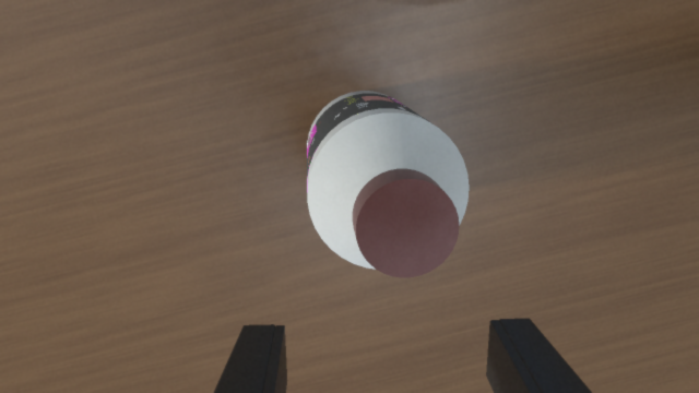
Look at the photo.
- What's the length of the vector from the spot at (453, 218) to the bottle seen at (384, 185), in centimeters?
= 2.3
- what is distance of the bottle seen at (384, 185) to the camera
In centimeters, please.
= 15.6
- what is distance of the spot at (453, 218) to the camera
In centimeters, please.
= 16.0
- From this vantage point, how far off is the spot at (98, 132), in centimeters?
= 26.9
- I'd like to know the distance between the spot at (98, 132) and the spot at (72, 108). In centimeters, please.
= 1.6
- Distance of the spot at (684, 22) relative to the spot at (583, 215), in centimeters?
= 10.7
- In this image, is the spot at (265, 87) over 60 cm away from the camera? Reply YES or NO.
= NO
